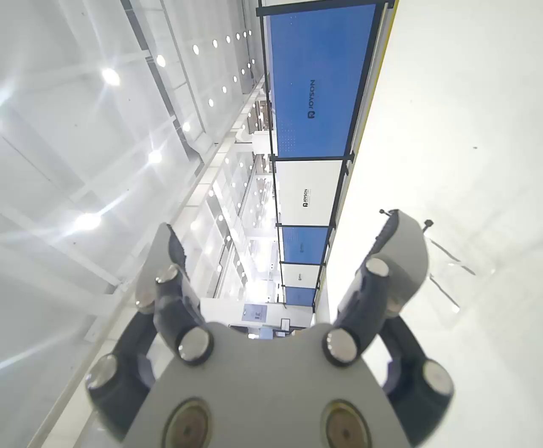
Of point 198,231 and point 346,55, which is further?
point 198,231

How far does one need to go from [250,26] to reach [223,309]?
1066.9cm

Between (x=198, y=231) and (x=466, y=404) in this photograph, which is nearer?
(x=466, y=404)

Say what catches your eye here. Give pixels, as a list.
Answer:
- zip ties (445, 249)

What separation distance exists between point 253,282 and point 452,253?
21.754 ft

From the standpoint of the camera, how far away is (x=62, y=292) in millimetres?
2713

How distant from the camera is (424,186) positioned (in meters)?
0.231

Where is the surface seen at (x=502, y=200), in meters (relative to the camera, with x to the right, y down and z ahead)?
(0.165, -0.009, 0.140)

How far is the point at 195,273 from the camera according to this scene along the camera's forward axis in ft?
17.654

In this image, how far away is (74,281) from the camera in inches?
112.39

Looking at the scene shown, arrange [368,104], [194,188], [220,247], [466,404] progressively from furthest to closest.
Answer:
[220,247] > [194,188] > [368,104] > [466,404]

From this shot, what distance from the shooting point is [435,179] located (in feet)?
0.696

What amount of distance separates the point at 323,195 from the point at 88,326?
442.7 cm

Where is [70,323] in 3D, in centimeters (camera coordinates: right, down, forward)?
(-313.4, 167.5, 282.4)

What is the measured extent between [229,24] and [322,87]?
698.8cm

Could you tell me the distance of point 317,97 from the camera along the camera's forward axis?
209.3 centimetres

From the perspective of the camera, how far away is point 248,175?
260.66 inches

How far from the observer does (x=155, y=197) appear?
170.09 inches
